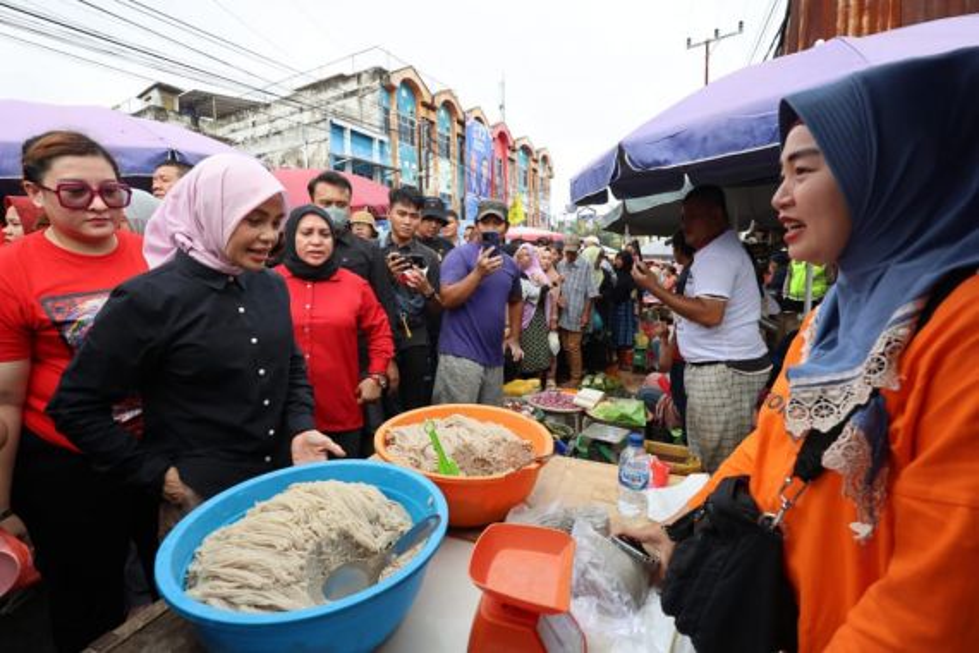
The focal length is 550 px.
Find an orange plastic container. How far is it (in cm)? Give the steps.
Location: (478, 488)
Endpoints: (382, 425), (533, 487)
Span in the image = √((533 − 382)² + (487 − 425)²) = 163 px
Physical span ≈ 37.4 cm
Depth = focal length × physical span / span in the image = 550 × 37.4 / 163 = 126.2 cm
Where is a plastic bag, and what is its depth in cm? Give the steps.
Location: (560, 516)
Endpoints: (507, 514), (607, 518)
Span in the image = √((607 − 507)² + (518 − 514)²) = 100 px
Physical span ≈ 22.7 cm
Depth = focal length × physical span / span in the image = 550 × 22.7 / 100 = 124.8 cm
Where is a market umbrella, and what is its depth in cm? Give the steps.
Location: (670, 210)
Endpoints: (600, 219), (770, 203)
Span in the image = √((770 − 600)² + (219 − 203)²) = 171 px
Physical span ≈ 143.7 cm
Depth = focal length × physical span / span in the image = 550 × 143.7 / 171 = 462.2 cm
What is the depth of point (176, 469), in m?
1.314
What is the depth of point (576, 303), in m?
4.989
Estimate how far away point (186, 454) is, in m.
1.343
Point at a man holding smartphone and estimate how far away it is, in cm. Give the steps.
Location: (413, 296)
Endpoints: (404, 186), (419, 406)
Span in the image = √((419 − 404)² + (406 − 186)²) = 221 px
Physical span ≈ 108.0 cm
Depth = focal length × physical span / span in the image = 550 × 108.0 / 221 = 268.8 cm
